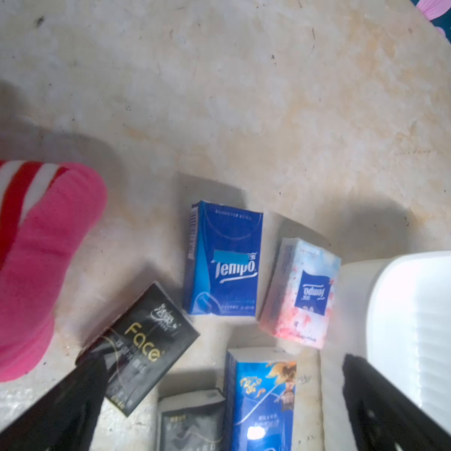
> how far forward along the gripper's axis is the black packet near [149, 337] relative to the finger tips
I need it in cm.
5.1 cm.
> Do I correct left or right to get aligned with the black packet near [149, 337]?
Left.
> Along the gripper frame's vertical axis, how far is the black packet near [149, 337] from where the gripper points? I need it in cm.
4.3 cm down.
